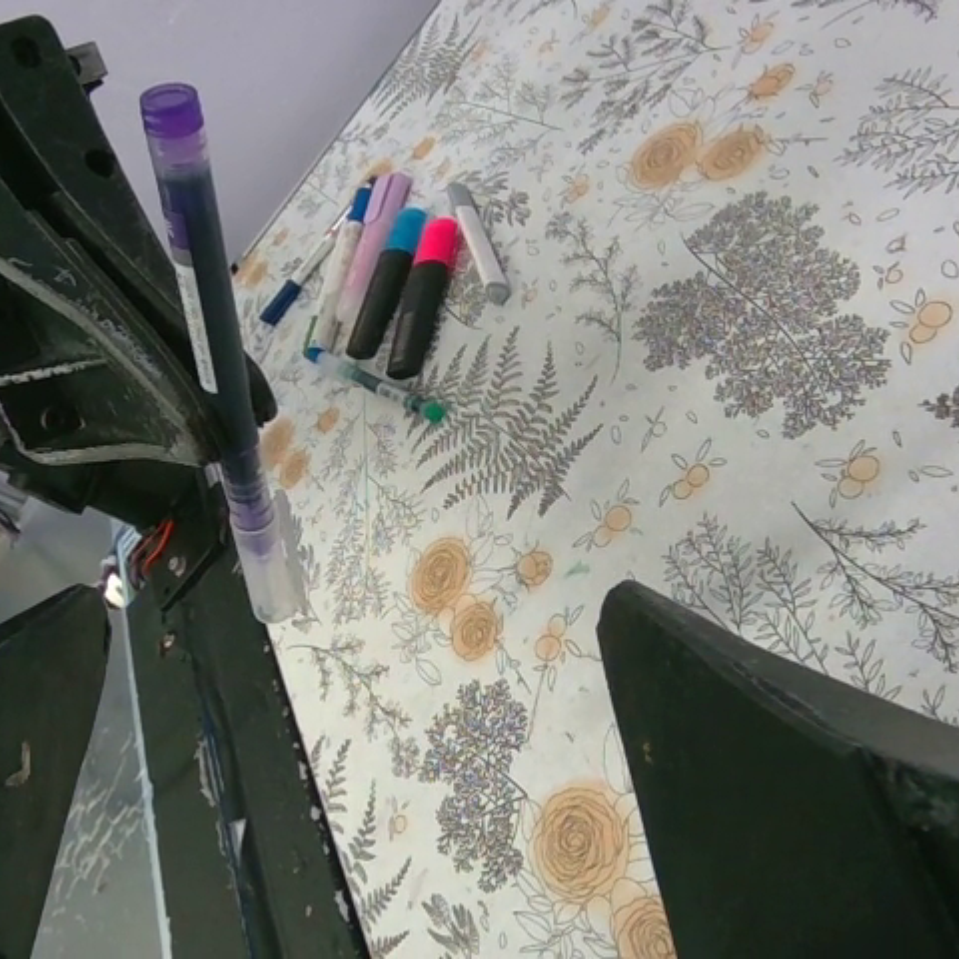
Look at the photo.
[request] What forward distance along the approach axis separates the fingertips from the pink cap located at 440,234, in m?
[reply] 0.378 metres.
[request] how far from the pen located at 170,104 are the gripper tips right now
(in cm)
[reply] 8.4 centimetres.
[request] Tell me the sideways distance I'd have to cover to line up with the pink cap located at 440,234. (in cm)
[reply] Right 5.1 centimetres.
